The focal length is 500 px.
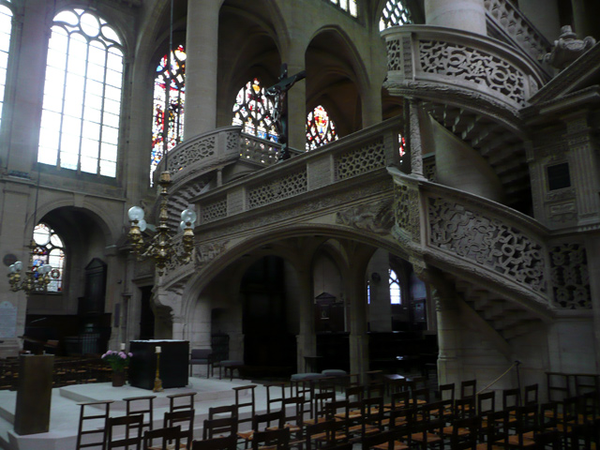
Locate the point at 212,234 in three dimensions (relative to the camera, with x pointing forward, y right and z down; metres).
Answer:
(12.77, -2.23, 0.25)

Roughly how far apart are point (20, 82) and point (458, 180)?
53.2ft

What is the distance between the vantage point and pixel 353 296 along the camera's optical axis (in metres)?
12.4

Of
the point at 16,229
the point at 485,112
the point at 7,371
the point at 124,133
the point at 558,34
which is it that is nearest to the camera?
the point at 485,112

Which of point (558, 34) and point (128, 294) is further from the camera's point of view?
point (128, 294)

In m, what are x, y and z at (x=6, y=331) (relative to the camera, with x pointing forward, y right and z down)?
(16.11, -9.42, 3.41)

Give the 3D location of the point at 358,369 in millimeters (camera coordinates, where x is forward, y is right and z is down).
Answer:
(12109, 1412, 3491)

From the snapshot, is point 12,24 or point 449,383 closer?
point 449,383

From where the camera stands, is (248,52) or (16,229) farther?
(248,52)

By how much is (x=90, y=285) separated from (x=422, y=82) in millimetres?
17655

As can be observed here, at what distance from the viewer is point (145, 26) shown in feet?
67.9

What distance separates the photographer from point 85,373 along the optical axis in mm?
11742

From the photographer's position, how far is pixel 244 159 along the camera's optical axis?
13.9 metres

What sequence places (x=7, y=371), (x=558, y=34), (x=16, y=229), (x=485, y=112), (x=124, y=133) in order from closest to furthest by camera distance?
1. (x=485, y=112)
2. (x=558, y=34)
3. (x=7, y=371)
4. (x=16, y=229)
5. (x=124, y=133)

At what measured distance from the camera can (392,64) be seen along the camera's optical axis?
23.6 feet

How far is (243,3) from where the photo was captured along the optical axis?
2008 cm

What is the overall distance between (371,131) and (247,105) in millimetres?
15572

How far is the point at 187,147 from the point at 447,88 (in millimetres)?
8498

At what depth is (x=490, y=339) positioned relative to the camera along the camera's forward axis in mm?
7113

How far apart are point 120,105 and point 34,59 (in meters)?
3.65

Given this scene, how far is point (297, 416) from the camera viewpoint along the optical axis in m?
5.80

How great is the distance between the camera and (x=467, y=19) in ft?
24.9

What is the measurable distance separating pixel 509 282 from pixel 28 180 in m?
16.4
